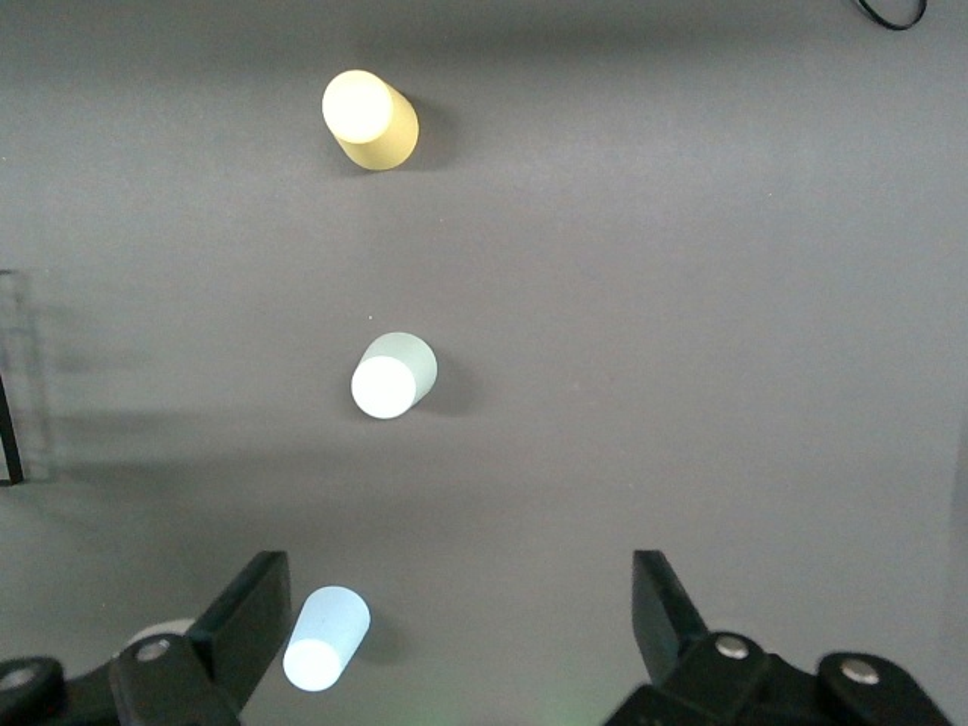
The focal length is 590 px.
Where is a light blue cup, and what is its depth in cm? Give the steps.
Pixel: (325, 639)
Endpoints: (300, 688), (349, 590)
Size in the image = √((349 - 300)² + (688 - 590)²) = 110 px
Physical size ≈ 10.5 cm
Depth = focal length × physical size / size in the image = 590 × 10.5 / 110 = 56.3 cm
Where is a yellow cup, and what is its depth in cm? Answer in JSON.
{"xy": [371, 121], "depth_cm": 46.6}
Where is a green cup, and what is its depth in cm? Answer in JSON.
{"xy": [394, 377], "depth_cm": 48.8}
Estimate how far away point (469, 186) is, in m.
0.556
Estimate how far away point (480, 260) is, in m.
0.568
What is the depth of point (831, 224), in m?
0.552
